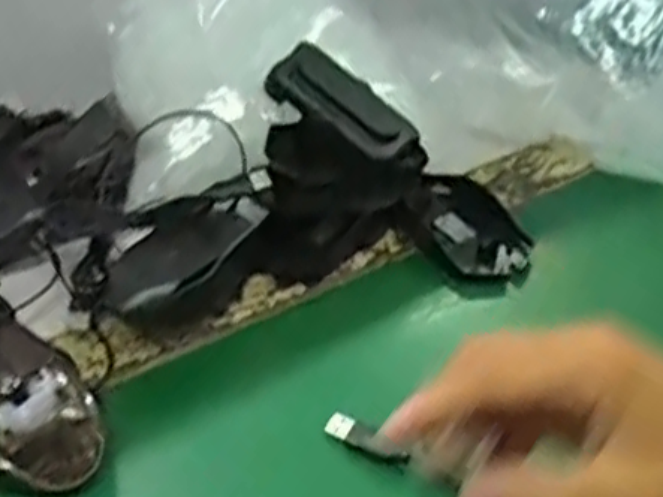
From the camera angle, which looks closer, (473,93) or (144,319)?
(144,319)

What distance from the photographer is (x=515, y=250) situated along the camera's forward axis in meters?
0.611

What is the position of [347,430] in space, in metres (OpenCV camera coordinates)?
(0.009, 0.094, 0.485)

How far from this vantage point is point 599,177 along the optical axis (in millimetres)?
700

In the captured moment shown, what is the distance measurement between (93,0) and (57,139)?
0.109 m

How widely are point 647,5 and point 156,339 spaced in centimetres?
36.3

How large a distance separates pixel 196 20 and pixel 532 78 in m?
0.244

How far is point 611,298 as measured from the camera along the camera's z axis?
2.710 feet

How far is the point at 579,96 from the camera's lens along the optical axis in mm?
668

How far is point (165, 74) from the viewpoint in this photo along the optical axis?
0.650 meters

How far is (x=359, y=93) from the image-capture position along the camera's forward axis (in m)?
0.627

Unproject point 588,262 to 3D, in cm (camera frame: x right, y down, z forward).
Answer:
(21.8, 1.2, 79.8)

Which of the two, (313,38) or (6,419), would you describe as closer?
(6,419)

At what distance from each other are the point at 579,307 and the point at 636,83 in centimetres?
26.7

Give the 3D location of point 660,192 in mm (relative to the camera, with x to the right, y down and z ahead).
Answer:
(234, -40, 671)

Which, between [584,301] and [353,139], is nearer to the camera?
[353,139]

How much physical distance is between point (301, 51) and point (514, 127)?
7.19 inches

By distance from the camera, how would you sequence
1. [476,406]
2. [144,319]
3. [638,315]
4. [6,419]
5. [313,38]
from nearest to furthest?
[476,406] → [6,419] → [144,319] → [313,38] → [638,315]

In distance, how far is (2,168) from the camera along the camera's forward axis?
62.4 cm

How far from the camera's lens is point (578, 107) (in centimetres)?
67.3

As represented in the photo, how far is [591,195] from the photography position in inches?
28.54

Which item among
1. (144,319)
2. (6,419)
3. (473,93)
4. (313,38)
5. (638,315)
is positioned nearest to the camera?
(6,419)

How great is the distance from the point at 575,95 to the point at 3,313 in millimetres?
415
